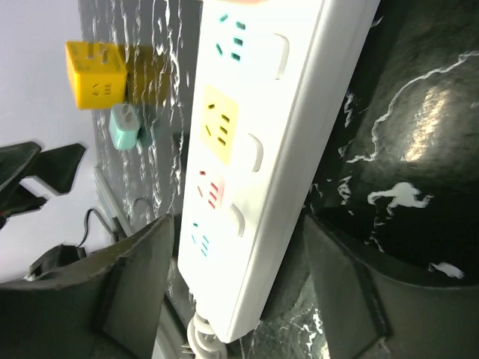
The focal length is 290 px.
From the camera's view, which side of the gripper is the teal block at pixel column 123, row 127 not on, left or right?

right

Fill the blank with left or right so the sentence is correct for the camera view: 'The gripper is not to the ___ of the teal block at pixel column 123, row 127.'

left

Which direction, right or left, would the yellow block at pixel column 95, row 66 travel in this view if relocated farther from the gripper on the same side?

left

